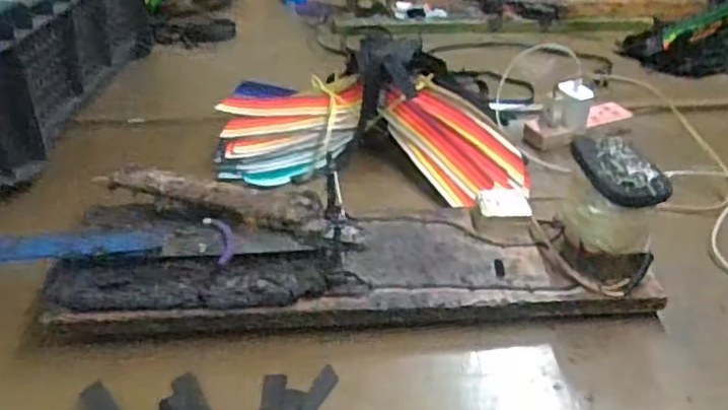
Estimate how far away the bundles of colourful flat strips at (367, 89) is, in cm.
81.4
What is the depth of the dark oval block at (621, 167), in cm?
56.5
